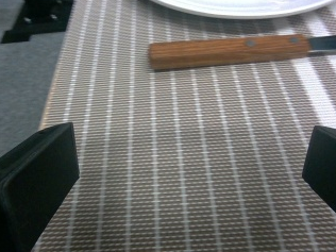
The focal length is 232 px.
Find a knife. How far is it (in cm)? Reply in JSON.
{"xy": [231, 51], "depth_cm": 13.8}
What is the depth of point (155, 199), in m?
0.107
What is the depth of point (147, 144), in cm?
12.2
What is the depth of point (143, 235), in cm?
10.0
